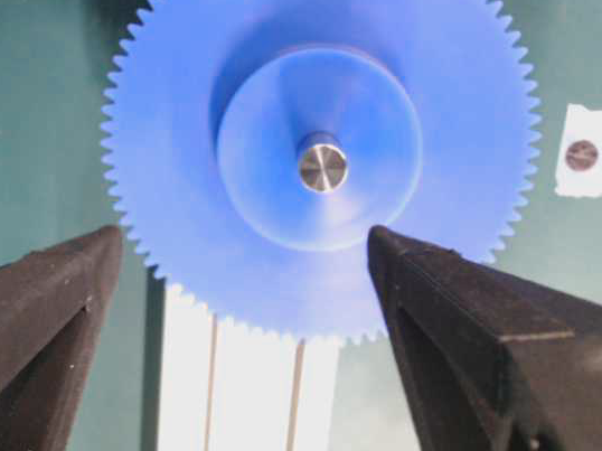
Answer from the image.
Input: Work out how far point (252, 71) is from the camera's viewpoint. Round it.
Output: Point (252, 71) sits about 18 cm away.
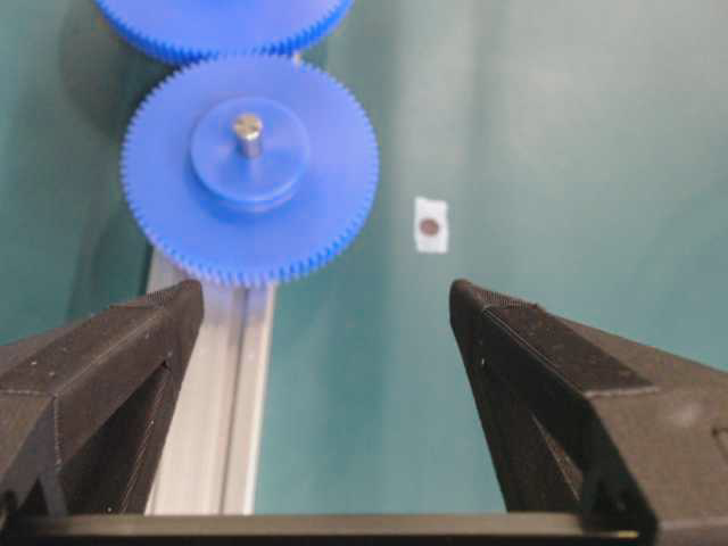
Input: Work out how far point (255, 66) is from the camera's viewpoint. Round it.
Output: Point (255, 66) sits about 36 cm away.
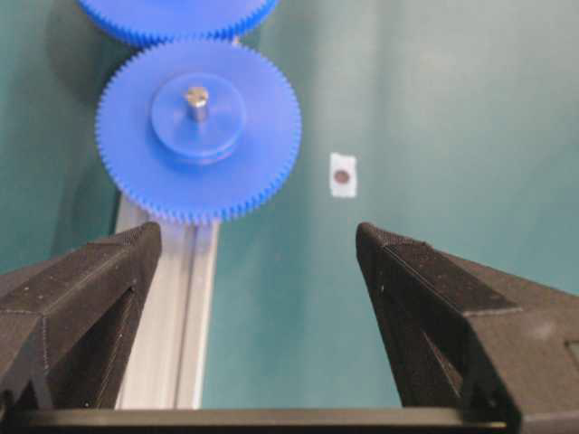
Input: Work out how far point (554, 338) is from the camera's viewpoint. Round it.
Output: Point (554, 338) sits about 9 cm away.
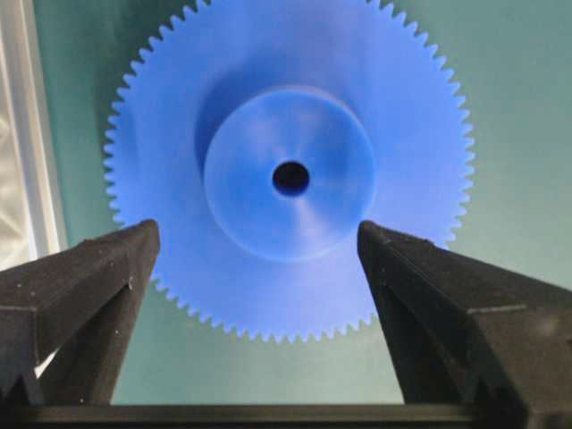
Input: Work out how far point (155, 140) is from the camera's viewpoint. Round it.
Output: Point (155, 140) sits about 18 cm away.
